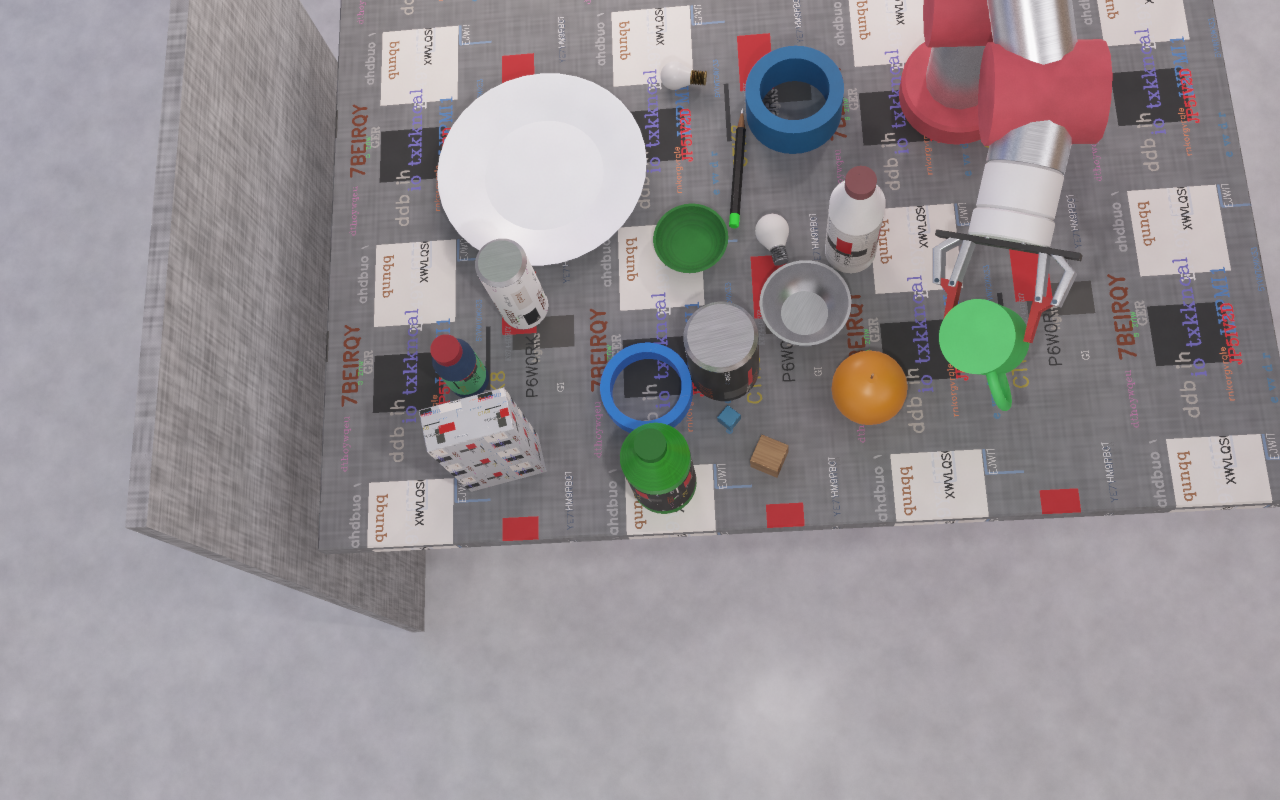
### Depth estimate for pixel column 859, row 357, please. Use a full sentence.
Pixel column 859, row 357 is at a depth of 1.25 meters.

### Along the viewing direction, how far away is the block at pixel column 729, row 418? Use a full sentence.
The block at pixel column 729, row 418 sits 1.30 meters from the camera.

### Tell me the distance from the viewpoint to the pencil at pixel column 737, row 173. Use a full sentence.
The camera is separated from the pencil at pixel column 737, row 173 by 1.38 meters.

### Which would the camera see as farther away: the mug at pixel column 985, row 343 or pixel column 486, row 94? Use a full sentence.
Looking at the mug at pixel column 985, row 343 and pixel column 486, row 94, the one further back is pixel column 486, row 94.

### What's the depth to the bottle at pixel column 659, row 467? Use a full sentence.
The bottle at pixel column 659, row 467 is at a depth of 1.17 meters.

